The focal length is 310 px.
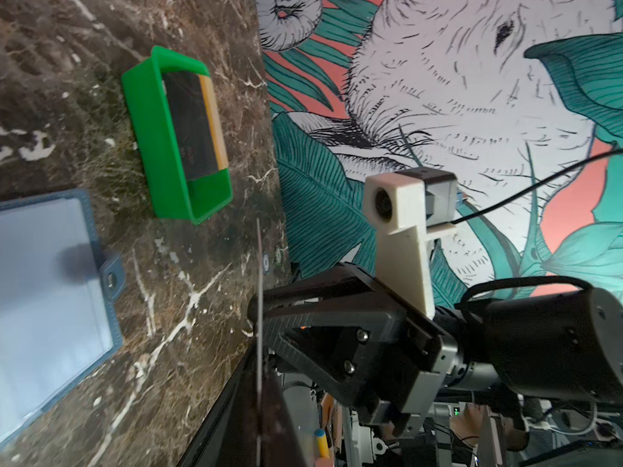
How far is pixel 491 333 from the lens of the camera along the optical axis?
0.770 ft

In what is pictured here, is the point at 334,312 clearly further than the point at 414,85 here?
No

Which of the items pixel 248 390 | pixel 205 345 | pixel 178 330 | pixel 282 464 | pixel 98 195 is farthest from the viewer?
pixel 205 345

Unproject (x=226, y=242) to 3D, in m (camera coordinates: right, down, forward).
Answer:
(-0.113, 0.010, 0.390)

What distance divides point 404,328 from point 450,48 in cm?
66.4

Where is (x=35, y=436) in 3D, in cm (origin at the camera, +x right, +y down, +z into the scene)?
(-14.3, 9.9, 14.3)

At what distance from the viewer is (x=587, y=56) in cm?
65.2

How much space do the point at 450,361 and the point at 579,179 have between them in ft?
2.24

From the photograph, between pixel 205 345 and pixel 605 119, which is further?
pixel 605 119

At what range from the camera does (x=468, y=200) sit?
0.73m

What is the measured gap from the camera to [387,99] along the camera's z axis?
2.318 feet

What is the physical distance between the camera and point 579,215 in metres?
0.71

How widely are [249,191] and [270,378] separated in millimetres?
423

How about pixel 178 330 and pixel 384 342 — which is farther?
pixel 178 330

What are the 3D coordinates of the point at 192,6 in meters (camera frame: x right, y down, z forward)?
(-0.146, -0.261, 0.339)

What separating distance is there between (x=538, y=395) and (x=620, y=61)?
0.71m

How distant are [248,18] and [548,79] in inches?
23.28

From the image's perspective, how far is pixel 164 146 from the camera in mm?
218

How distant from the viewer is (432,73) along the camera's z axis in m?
0.69

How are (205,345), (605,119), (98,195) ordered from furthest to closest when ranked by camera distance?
(605,119)
(205,345)
(98,195)

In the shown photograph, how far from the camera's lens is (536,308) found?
8.88 inches

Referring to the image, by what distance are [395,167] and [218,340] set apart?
21.48 inches

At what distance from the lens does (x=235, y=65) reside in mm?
474
